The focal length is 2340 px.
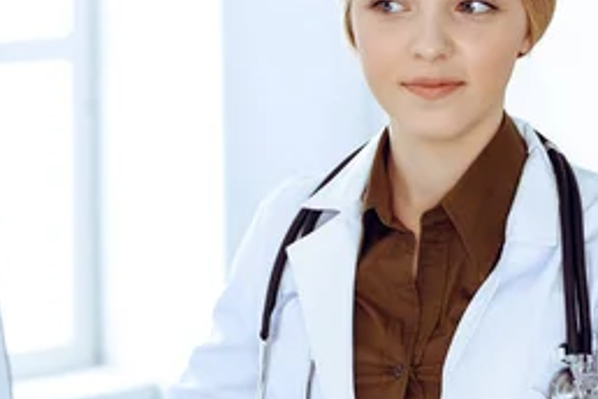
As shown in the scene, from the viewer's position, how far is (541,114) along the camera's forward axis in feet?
12.2

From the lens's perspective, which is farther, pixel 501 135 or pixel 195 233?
pixel 195 233

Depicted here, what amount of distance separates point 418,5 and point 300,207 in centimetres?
25

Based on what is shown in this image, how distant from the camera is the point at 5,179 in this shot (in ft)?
12.4

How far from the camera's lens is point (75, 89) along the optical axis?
3.82 meters

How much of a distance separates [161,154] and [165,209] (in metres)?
0.09

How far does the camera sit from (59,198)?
383cm

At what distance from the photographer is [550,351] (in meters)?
2.12

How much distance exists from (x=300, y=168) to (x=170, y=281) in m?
0.28

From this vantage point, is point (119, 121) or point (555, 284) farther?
point (119, 121)

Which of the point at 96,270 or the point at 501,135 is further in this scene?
the point at 96,270

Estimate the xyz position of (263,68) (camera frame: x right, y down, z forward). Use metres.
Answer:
(-0.06, -0.21, 3.74)

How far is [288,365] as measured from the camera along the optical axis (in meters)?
2.29

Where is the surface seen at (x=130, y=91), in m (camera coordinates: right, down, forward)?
(-0.27, -0.17, 3.78)

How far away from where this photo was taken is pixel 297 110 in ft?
12.5

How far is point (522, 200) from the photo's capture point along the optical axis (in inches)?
86.1

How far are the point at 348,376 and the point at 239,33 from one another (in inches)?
60.5

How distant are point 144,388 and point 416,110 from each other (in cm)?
163

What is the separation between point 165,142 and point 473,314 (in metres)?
1.66

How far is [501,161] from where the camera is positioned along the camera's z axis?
7.38 ft

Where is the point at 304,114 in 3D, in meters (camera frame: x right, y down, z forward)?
(0.01, -0.14, 3.82)
